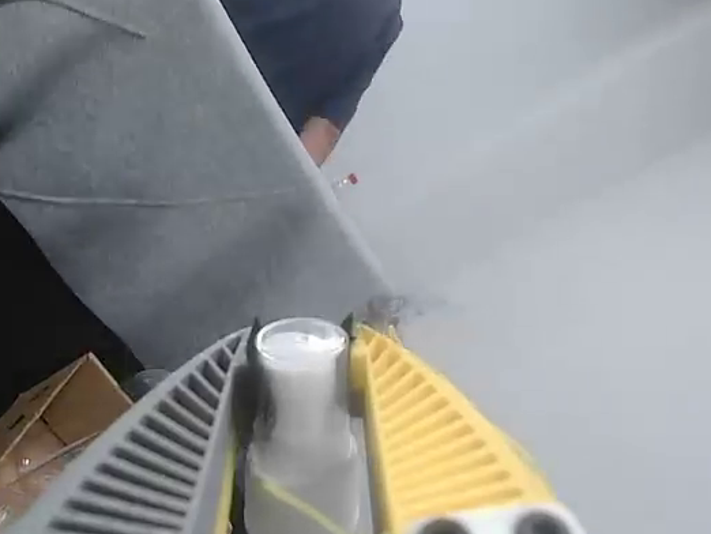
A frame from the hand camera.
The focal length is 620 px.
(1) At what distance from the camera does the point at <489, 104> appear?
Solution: 2.27 m.
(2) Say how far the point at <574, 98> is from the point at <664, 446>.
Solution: 1.56 m.
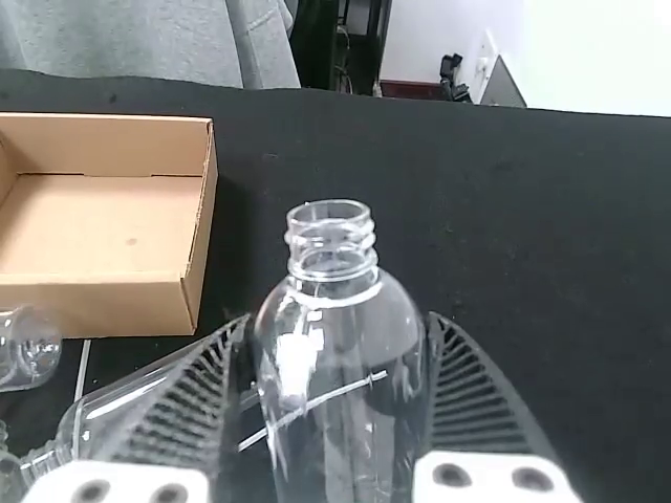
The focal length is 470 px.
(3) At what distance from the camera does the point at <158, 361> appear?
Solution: 0.26 m.
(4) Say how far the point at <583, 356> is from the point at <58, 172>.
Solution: 0.38 m.
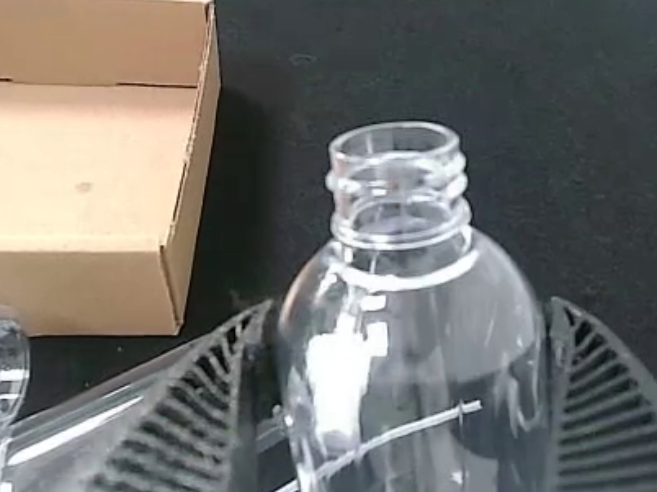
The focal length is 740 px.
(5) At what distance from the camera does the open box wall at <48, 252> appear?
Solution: 0.25 m.
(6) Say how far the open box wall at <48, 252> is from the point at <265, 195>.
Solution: 0.10 m.
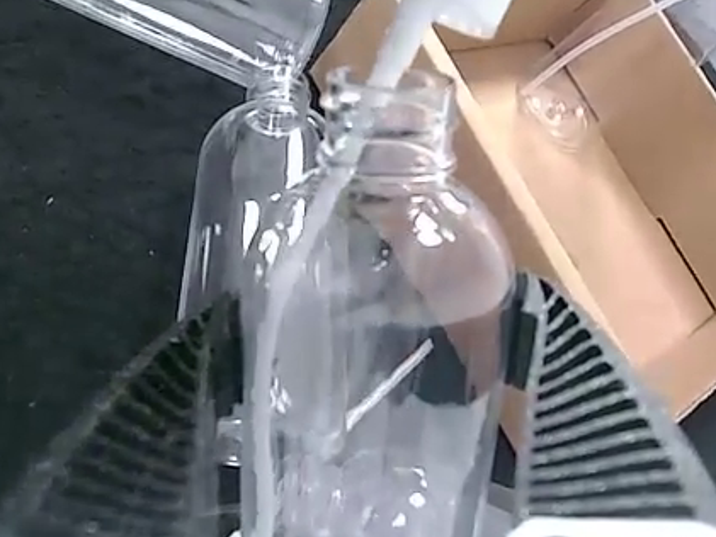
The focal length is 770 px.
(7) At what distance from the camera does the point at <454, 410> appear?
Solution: 0.13 m.
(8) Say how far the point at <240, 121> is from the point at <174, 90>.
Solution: 0.04 m.
